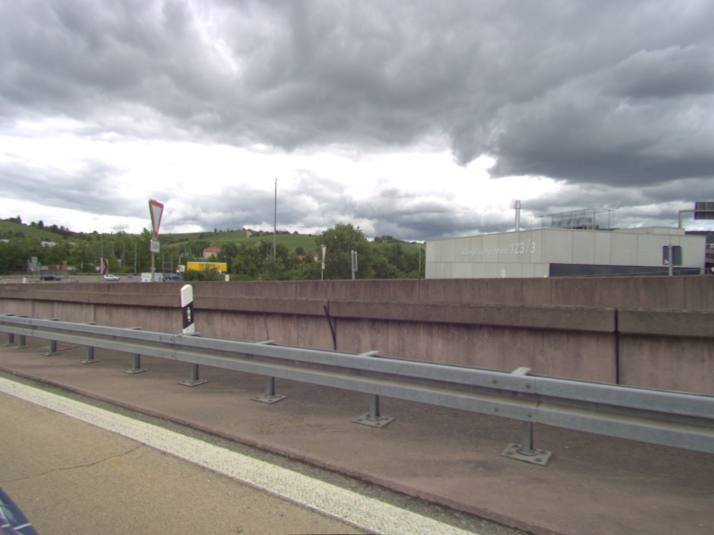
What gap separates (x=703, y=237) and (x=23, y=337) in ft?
229

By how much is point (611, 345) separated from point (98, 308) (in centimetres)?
869

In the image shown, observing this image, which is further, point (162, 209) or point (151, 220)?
point (162, 209)

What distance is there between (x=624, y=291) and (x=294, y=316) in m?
8.25

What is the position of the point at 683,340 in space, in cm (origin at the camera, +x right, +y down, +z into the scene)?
(255, 55, 359)

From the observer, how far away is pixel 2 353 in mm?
7880

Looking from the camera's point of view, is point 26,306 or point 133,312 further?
point 26,306

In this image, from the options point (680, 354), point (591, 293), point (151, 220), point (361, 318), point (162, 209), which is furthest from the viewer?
point (162, 209)

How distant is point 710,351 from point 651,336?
1.22ft

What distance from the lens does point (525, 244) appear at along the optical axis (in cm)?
5540

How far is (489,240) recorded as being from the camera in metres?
63.2

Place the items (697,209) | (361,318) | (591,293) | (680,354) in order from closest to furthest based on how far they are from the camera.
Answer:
(680,354) < (361,318) < (591,293) < (697,209)

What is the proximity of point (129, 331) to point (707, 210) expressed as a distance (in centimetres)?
8730

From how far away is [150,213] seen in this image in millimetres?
11542

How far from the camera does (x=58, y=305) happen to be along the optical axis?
375 inches

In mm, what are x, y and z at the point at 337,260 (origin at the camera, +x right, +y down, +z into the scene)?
(-3462, -1195, 76695)

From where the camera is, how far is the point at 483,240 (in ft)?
212

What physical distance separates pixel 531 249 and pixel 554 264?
10.8ft

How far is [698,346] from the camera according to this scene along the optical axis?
3.52 metres

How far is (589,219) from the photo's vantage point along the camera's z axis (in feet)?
259

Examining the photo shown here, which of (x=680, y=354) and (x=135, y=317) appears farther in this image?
(x=135, y=317)

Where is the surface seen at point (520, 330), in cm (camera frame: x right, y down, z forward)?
(152, 57, 421)

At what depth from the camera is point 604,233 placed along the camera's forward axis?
177ft
